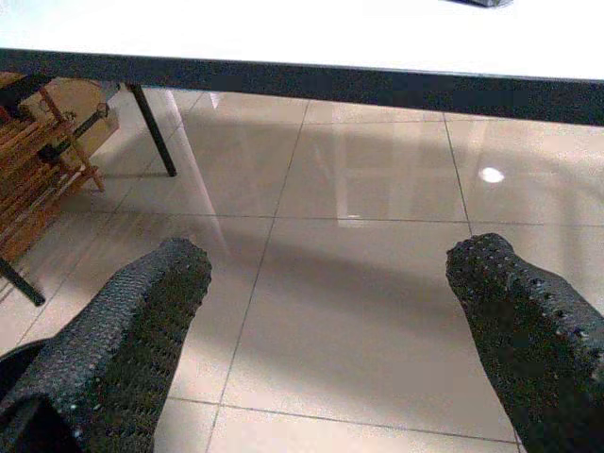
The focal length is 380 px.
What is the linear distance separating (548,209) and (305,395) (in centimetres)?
75.8

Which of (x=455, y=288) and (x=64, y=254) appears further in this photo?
(x=64, y=254)

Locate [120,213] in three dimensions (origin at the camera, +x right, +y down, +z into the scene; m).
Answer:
(-0.558, -0.024, 1.188)

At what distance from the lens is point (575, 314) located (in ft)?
0.208

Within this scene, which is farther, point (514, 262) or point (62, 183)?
point (62, 183)

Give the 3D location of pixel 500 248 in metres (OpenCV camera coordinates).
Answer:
(0.046, 0.006, 0.088)

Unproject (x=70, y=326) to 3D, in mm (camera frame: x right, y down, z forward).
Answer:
(-39, 18, 64)

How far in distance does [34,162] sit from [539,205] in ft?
4.731

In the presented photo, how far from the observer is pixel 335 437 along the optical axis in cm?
68.3

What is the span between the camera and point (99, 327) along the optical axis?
6.3 cm

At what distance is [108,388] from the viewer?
0.058m

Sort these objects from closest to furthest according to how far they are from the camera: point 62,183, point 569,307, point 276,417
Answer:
point 569,307
point 276,417
point 62,183

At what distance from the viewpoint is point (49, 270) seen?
105.0cm

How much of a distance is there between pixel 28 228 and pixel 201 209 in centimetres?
50.4

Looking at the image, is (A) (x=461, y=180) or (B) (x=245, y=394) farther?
(A) (x=461, y=180)

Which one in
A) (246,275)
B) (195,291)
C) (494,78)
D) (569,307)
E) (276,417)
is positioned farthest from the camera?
(246,275)

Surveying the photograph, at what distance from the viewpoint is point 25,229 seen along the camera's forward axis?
1.113 meters

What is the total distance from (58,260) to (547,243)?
1.277 m

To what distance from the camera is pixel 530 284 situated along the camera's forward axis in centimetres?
7.3

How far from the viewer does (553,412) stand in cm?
6.5

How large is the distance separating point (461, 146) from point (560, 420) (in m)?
1.261

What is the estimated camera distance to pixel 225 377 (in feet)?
2.589

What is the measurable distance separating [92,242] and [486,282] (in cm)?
121.2
